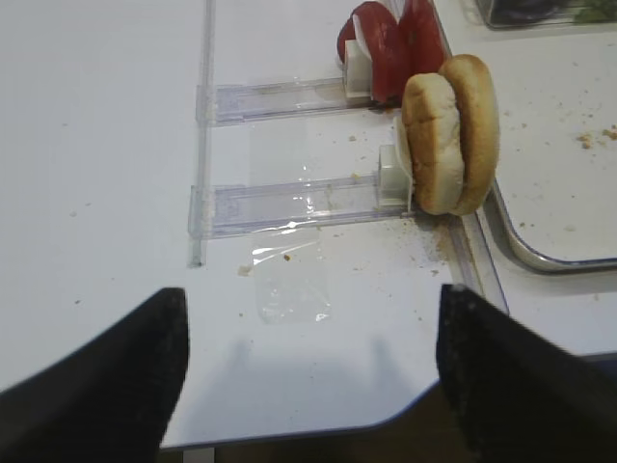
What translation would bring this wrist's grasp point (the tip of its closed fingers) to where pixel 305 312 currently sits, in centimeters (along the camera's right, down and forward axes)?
(-0.4, 3.4, 16.3)

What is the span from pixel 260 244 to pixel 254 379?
85 mm

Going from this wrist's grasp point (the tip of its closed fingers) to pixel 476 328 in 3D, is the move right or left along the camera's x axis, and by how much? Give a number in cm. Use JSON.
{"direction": "right", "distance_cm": 3.3}

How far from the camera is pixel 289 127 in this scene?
36.5 centimetres

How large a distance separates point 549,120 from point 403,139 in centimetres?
14.0

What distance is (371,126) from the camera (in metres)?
0.362

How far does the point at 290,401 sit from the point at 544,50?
33.9 cm

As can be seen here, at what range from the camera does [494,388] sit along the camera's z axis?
0.089m

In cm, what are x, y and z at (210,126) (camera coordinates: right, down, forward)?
(-7.7, -6.4, 36.9)

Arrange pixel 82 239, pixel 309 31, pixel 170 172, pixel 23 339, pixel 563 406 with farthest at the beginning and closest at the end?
pixel 309 31
pixel 170 172
pixel 82 239
pixel 23 339
pixel 563 406

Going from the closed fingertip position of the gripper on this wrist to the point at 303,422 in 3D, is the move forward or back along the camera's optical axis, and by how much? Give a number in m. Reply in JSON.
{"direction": "forward", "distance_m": 0.130}

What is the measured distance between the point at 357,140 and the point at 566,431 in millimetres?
302

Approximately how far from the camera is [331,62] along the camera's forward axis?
0.403 metres

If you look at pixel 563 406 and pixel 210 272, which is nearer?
pixel 563 406

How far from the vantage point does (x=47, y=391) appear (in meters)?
0.072

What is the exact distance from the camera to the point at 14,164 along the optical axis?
35.9 cm

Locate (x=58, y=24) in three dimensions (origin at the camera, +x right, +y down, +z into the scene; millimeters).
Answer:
(-238, -175, 451)

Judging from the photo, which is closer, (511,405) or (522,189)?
(511,405)

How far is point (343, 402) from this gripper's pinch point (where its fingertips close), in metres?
0.156

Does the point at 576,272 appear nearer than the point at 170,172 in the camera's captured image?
Yes

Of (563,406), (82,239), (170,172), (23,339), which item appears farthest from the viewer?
(170,172)

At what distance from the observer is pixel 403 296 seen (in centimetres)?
28.7

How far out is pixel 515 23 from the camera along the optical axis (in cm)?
40.8

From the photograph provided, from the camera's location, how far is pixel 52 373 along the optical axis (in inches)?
3.07

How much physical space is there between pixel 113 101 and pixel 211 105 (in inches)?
3.24

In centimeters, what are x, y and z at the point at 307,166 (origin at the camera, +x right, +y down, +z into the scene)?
(-0.2, -3.1, 34.4)

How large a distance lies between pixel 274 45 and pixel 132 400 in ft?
1.231
